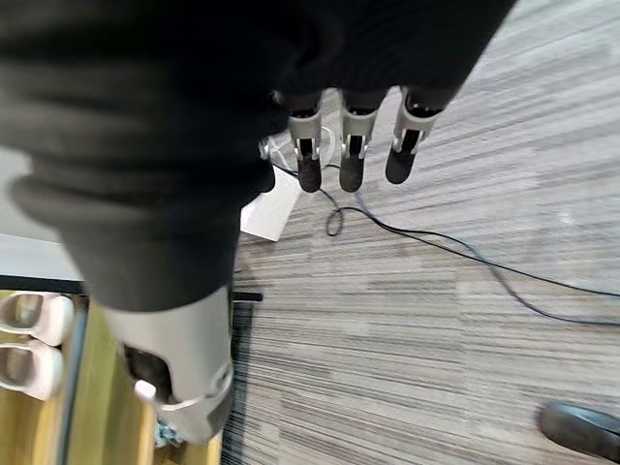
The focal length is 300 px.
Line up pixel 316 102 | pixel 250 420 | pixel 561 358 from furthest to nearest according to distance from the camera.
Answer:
pixel 250 420, pixel 561 358, pixel 316 102

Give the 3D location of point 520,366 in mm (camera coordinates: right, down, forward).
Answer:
(384, 204, 517)

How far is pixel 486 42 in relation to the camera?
2.39 inches

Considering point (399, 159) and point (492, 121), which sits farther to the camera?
point (492, 121)

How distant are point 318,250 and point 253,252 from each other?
0.824 feet

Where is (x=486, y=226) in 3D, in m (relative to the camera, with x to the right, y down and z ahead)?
(0.366, -0.040, 0.582)

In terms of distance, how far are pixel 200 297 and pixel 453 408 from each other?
0.656 m

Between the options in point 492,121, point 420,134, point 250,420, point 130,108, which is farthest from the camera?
point 250,420

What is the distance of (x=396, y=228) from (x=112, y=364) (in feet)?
2.377

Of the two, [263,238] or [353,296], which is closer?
[353,296]

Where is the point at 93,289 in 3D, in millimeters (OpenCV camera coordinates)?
(-41, 9, 62)

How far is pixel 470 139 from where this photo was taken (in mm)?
629

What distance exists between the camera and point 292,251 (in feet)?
2.870

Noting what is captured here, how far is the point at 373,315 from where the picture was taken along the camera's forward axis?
69.0 centimetres

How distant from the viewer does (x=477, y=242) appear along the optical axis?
0.588 metres

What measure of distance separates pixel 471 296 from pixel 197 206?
639 millimetres

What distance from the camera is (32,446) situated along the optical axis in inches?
23.43

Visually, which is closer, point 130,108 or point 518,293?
point 130,108

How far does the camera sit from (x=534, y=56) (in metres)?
0.582

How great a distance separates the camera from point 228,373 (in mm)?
84

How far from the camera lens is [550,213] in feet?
1.726

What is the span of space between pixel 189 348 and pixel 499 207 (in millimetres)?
658

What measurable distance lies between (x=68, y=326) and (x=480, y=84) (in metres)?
0.916
